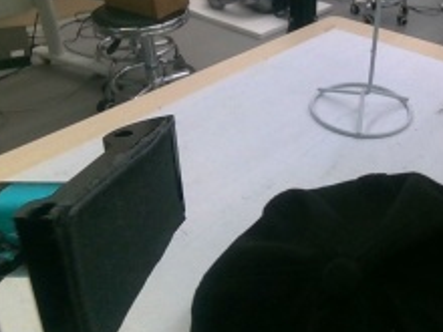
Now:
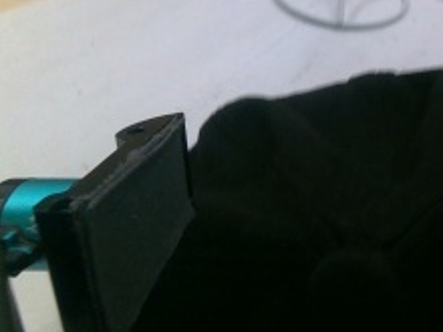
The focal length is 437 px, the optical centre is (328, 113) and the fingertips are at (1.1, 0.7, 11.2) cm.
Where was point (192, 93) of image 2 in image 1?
[253, 185]
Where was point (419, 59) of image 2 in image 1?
[417, 160]
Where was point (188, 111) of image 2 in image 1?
[250, 197]
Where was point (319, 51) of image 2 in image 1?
[342, 154]
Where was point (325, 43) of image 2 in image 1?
[347, 148]
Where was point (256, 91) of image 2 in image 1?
[298, 185]
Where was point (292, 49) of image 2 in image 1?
[323, 153]
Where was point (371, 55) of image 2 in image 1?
[381, 157]
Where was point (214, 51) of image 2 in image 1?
[268, 154]
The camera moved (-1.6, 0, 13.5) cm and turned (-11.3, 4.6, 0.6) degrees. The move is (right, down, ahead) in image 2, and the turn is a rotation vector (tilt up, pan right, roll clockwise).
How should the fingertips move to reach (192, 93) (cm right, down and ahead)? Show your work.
Same point in image 1: (253, 185)
Lens distortion: small
Without the rotation = (253, 185) rotated by (11.3, -4.6, -0.6) degrees = (218, 100)
Shift in x = 218 - 192 = 26 px
Pixels from centre = 218 - 328 = -110 px
Depth = (focal length × move right - pixels from centre × move ahead) / shift = (437 × (-1.6) - (-110) × 13.5) / 26 = (-699.2 - (-1485)) / 26 = 785.8 / 26 = 30.2 cm
Right of the camera = (x - centre x) × depth / focal length = (192 - 328) × 30.2 / 437 = -9.4 cm
Down from the camera = (y - centre y) × depth / focal length = (93 - 113) × 30.2 / 437 = -1.4 cm
From the fingertips = (right, down, depth) - fingertips = (-9.4, -1.4, 30.2) - (1.1, 0.7, 11.2) = (-10.5, -2.1, 19.0) cm
Between the fingers? no
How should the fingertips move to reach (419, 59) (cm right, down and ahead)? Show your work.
Same point in image 1: (417, 160)
Lens distortion: small
Without the rotation = (417, 160) rotated by (11.3, -4.6, -0.6) degrees = (381, 73)
Shift in x = 381 - 419 = -38 px
Pixels from centre = 381 - 328 = 53 px
Depth = (focal length × move right - pixels from centre × move ahead) / shift = (437 × (-1.6) - 53 × 13.5) / (-38) = (-699.2 - 715.5) / (-38) = -1414.7 / (-38) = 37.2 cm
Right of the camera = (x - centre x) × depth / focal length = (419 - 328) × 37.2 / 437 = 7.7 cm
Down from the camera = (y - centre y) × depth / focal length = (59 - 113) × 37.2 / 437 = -4.6 cm
From the fingertips = (right, down, depth) - fingertips = (7.7, -4.6, 37.2) - (1.1, 0.7, 11.2) = (6.6, -5.3, 26.0) cm
Between the fingers? no
